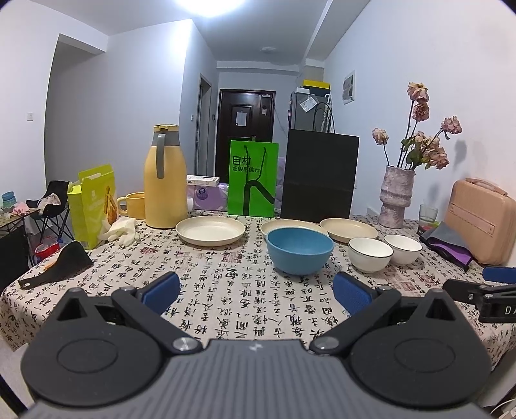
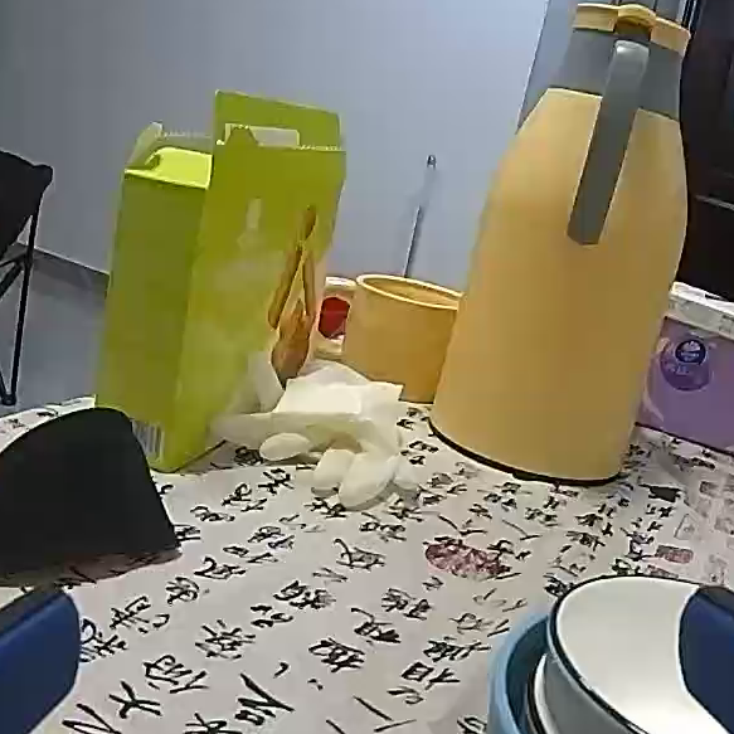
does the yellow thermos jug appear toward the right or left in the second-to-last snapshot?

Left

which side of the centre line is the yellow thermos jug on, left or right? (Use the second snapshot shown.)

Right

